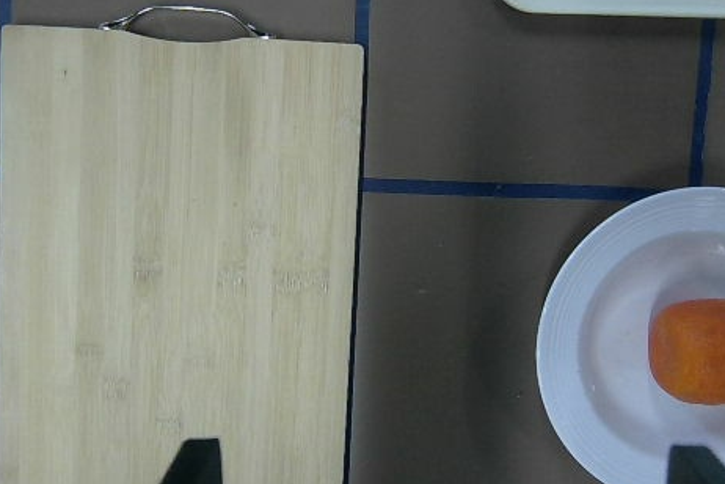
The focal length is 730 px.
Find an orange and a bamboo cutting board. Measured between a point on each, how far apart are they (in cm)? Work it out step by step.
Orange: at (710, 346), depth ≈ 46.7 cm
Bamboo cutting board: at (179, 178), depth ≈ 50.4 cm
Offset in the image plane ≈ 36.8 cm
Depth offset = 50.4 − 46.7 = 3.7 cm
Straight-line distance = √(offset in the image plane² + depth offset²) = √(36.8² + 3.7²) = 37.0 cm
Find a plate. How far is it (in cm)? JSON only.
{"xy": [686, 244], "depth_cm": 50.9}
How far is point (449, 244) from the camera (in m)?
0.522
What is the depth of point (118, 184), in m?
0.503
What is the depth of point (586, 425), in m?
0.513
